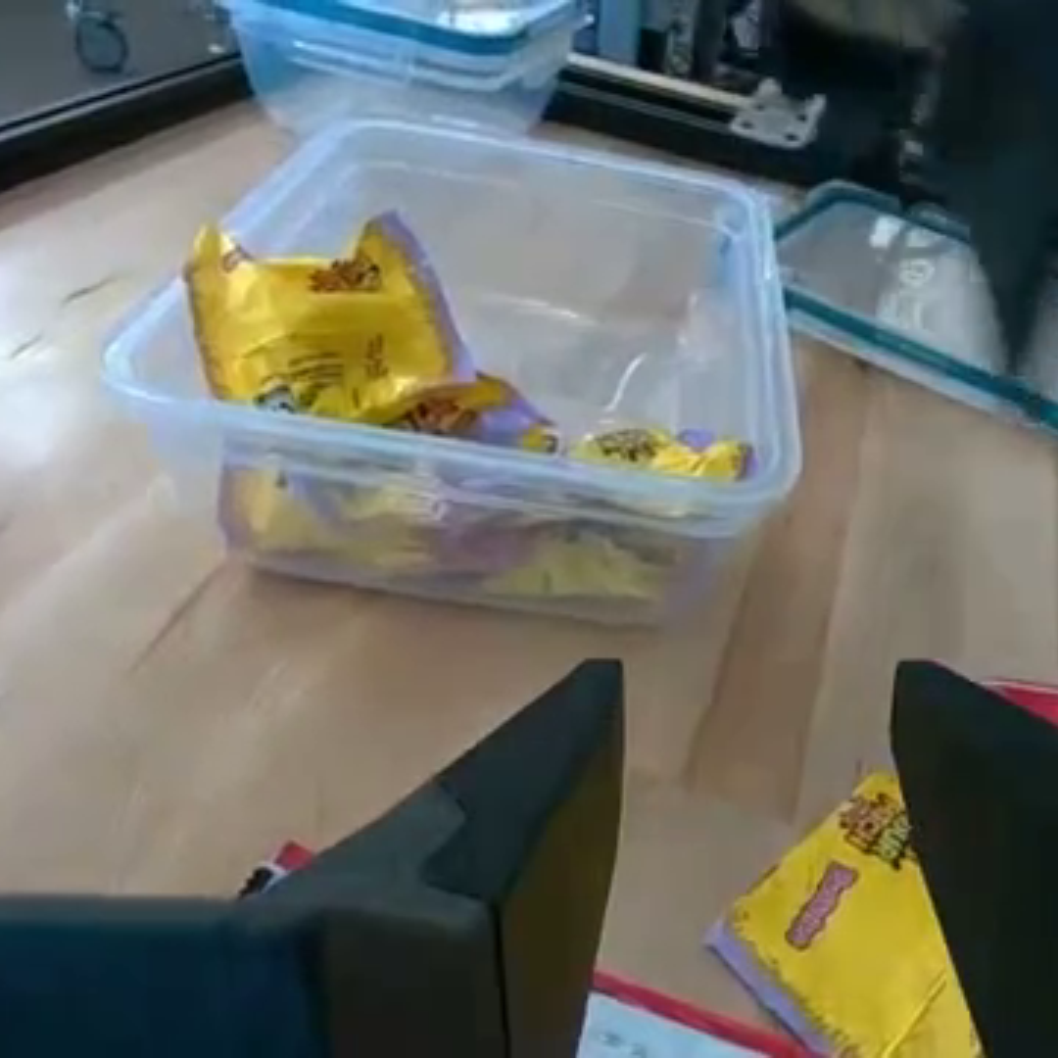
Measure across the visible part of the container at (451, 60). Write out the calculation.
True size ≈ 18.3 cm
Edges: (245, 67), (562, 67)
Size in the image = 562 − 245 = 317 px
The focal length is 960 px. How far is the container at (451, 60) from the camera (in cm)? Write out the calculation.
Depth = focal length × true size ÷ size in the image = 960 × 18.3 ÷ 317 = 55.4 cm
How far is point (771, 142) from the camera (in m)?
0.622
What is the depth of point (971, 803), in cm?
8.5
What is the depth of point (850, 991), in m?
0.218
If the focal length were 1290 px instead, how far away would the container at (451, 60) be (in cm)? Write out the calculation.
Depth = focal length × true size ÷ size in the image = 1290 × 18.3 ÷ 317 = 74.5 cm
